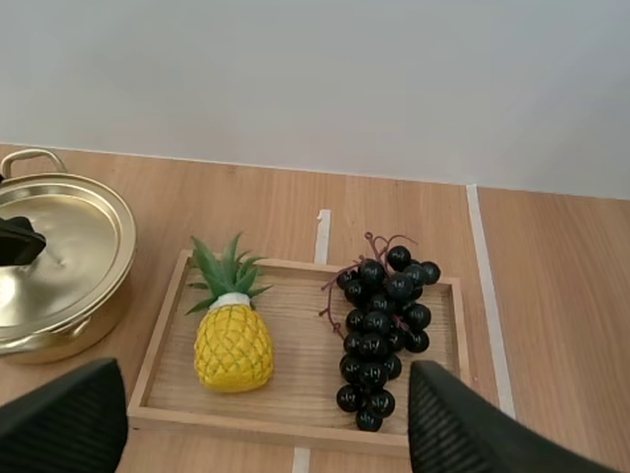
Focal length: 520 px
Along the camera's viewing axis, the tray at (295, 416) is 400 mm out.
From the camera's viewpoint, the closer of the grapes at (379, 325) and point (283, 89) is the grapes at (379, 325).
Looking at point (205, 116) and point (250, 321), the one further back is point (205, 116).
In camera coordinates, point (218, 75) has a depth of 510 mm.
The distance from the camera to point (58, 206) is 445 mm.
The camera sees point (303, 209) at a depth of 555 mm.
Point (58, 206) lies at a distance from the tray at (295, 416) of about 268 mm.
In the real scene, point (250, 321) and the grapes at (379, 325) are separated by 100 mm, point to point.
